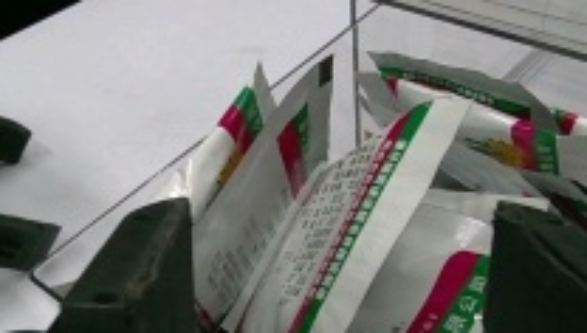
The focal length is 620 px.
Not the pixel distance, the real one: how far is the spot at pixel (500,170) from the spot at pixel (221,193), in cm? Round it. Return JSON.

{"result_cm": 8}

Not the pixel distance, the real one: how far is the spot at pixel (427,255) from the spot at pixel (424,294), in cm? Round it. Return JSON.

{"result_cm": 1}

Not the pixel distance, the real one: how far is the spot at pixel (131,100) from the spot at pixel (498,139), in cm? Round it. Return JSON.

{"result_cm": 25}

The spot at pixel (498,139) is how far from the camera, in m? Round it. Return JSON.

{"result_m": 0.19}

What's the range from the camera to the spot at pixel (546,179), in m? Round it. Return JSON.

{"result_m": 0.17}

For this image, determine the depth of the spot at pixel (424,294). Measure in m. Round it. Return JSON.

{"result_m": 0.14}

